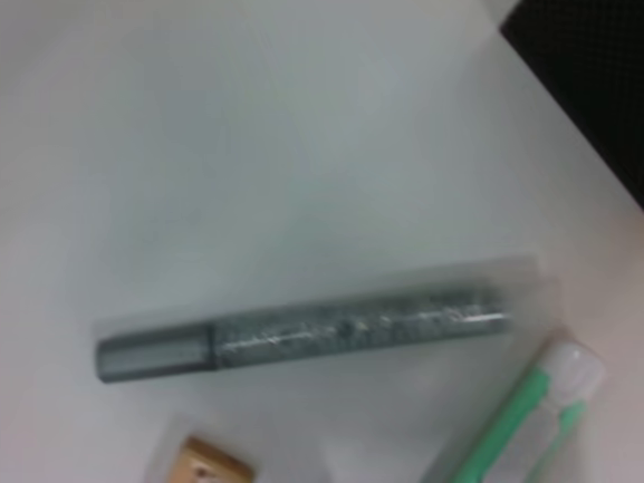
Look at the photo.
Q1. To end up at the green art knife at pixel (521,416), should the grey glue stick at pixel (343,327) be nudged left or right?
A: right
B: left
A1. A

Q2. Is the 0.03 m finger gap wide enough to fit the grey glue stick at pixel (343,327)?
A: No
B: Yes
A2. B

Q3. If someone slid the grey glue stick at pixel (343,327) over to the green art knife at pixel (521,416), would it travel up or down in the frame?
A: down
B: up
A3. A

